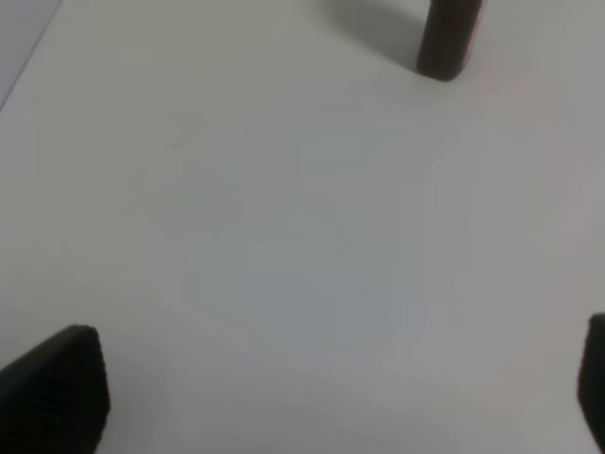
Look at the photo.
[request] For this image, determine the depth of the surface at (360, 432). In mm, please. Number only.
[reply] 311
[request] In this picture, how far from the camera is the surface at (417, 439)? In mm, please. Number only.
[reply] 310
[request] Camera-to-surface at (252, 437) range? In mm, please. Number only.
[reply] 308
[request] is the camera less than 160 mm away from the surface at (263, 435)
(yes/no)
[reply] no
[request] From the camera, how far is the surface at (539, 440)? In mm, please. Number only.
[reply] 311
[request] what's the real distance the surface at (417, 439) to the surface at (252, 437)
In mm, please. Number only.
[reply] 88
